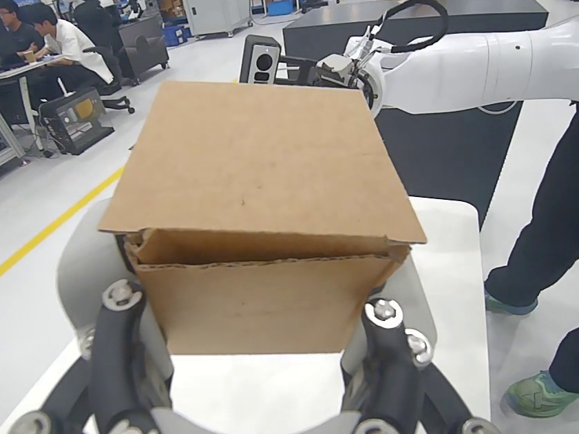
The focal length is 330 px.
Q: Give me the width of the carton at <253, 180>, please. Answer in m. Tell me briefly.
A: The breadth of the carton at <253, 180> is about 0.083 meters.
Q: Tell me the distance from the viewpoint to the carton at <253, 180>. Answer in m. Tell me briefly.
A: Measured from the camera, the carton at <253, 180> is 0.095 meters away.
